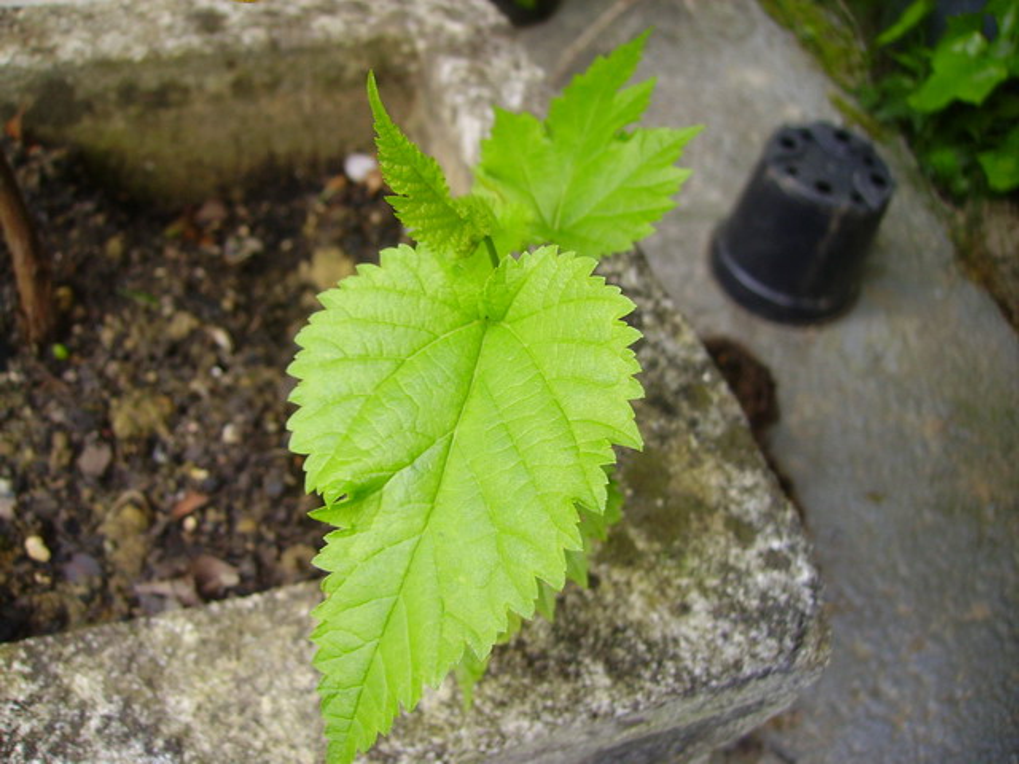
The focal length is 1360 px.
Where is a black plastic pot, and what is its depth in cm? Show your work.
Position in the image: (803, 225)
Edge pixels: (758, 314), (849, 132)
Span in the image = sqrt((849 - 758)**2 + (314 - 132)**2) = 203 px
True span ~ 9.7 cm
Distance from the camera = focal length * true span / span in the image = 1360 * 9.7 / 203 = 65.0 cm
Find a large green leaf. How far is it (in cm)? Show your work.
Position in the image: (585, 164)
Edge pixels: (500, 241), (653, 83)
Span in the image = sqrt((653 - 500)**2 + (241 - 83)**2) = 220 px
True span ~ 6.5 cm
Distance from the camera = focal length * true span / span in the image = 1360 * 6.5 / 220 = 40.2 cm
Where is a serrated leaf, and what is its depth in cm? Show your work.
Position in the image: (451, 462)
Edge pixels: (346, 758), (523, 257)
Span in the image = sqrt((523 - 346)**2 + (758 - 257)**2) = 531 px
True span ~ 13.0 cm
Distance from the camera = focal length * true span / span in the image = 1360 * 13.0 / 531 = 33.3 cm
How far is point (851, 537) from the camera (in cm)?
62.1
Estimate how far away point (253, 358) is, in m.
0.506
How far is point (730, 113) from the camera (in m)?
0.782
